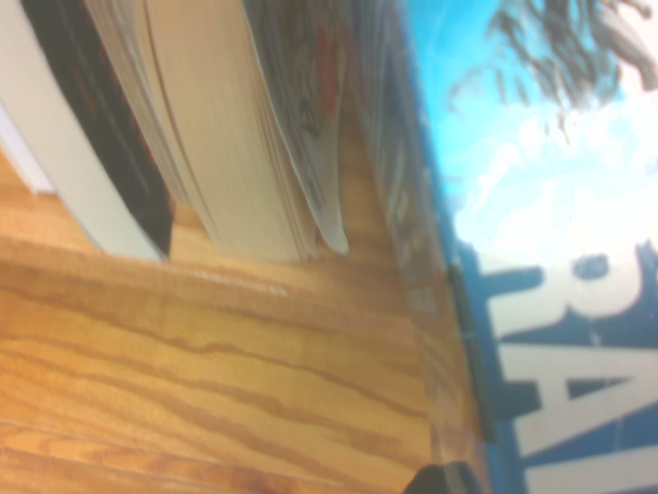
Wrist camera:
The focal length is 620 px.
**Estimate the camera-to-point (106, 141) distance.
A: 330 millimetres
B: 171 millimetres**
B

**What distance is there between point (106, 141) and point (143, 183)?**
22 millimetres.

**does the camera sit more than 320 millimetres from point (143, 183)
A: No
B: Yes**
A

